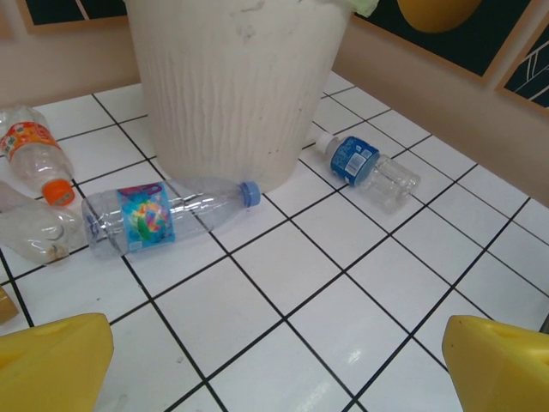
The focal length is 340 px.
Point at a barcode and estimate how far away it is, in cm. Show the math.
Pixel: (357, 160)
Edge pixels: (349, 173), (361, 156)
Size in the image = sqrt((361 - 349)^2 + (173 - 156)^2) = 21 px
Actual size: about 3.0 cm
Distance = focal length * actual size / size in the image = 340 * 3.0 / 21 = 48.6 cm
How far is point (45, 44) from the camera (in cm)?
49.7
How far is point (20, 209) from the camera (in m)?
0.344
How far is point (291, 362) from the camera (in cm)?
33.1
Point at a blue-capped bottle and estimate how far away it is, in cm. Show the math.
Pixel: (140, 218)
Edge pixels: (85, 228), (260, 197)
Size in the image = sqrt((260 - 85)^2 + (228 - 197)^2) = 178 px
Actual size: about 19.6 cm
Distance = focal length * actual size / size in the image = 340 * 19.6 / 178 = 37.4 cm
